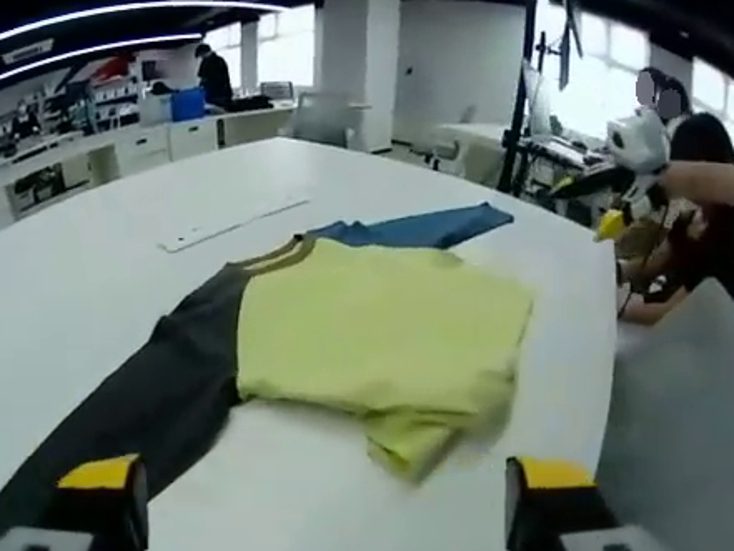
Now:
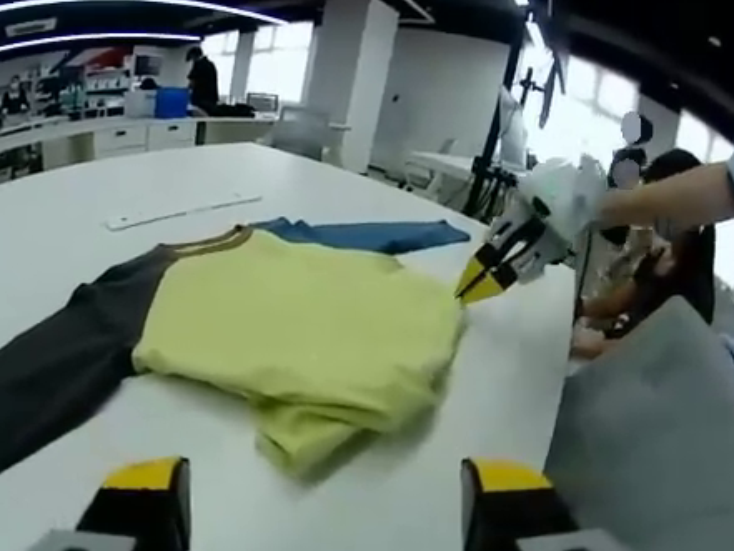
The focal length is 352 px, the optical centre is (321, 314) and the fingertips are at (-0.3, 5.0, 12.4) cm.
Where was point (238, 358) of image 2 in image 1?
[337, 375]
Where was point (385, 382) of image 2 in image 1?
[469, 381]
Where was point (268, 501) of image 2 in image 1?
[379, 505]
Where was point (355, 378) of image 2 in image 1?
[444, 381]
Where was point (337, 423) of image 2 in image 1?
[434, 426]
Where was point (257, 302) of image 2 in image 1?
[338, 315]
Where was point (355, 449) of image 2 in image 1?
[449, 449]
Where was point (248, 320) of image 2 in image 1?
[335, 335]
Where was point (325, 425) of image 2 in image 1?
[426, 429]
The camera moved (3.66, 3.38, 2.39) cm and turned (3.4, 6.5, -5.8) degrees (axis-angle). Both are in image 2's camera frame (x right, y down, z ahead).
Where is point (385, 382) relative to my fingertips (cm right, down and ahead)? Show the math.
Same point in image 1: (469, 381)
Lens distortion: too large to triangulate
Depth by eye ≈ 21.8 cm
Right of the camera ≈ 4.1 cm
Down from the camera ≈ 4.3 cm
From the fingertips = (right, down, depth) - fingertips = (4.1, 4.3, 21.8) - (-0.3, 5.0, 12.4) = (4.4, -0.7, 9.4) cm
Is that point where the fingertips would close? no
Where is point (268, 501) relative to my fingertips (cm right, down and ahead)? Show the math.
Same point in image 1: (379, 505)
Lens distortion: too large to triangulate
Depth by eye ≈ 17.8 cm
Right of the camera ≈ -3.0 cm
Down from the camera ≈ 10.6 cm
From the fingertips = (right, down, depth) - fingertips = (-3.0, 10.6, 17.8) - (-0.3, 5.0, 12.4) = (-2.7, 5.6, 5.4) cm
Is that point where the fingertips would close? no
